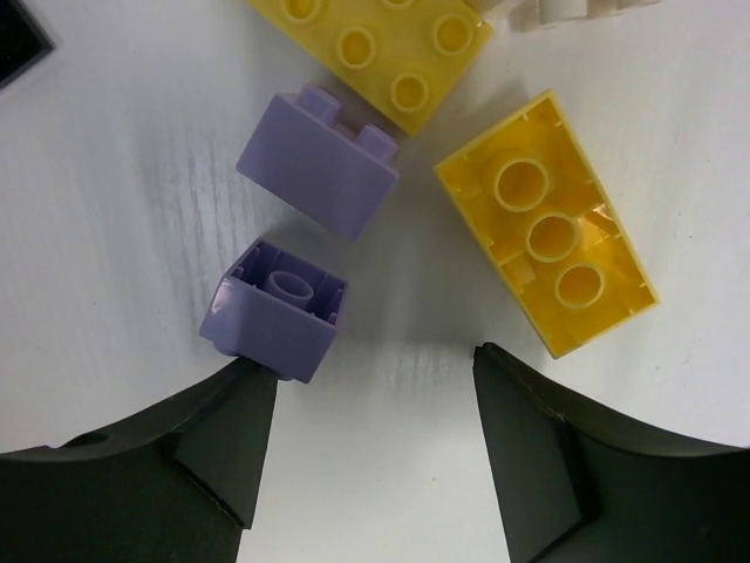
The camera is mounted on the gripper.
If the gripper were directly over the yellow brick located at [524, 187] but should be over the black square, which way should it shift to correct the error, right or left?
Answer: Left
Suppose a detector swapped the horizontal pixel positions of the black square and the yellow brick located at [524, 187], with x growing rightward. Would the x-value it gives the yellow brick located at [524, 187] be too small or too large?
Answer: Too small
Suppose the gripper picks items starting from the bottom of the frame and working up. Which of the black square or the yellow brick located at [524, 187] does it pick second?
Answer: The black square
